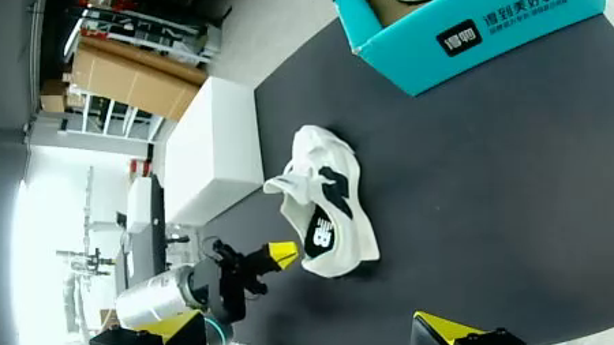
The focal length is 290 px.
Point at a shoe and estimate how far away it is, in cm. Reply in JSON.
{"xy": [322, 202], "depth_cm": 43.2}
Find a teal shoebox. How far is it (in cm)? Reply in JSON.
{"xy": [472, 8], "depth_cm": 23.3}
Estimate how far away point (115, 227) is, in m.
3.419
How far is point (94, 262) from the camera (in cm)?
136.7
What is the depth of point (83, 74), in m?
2.306
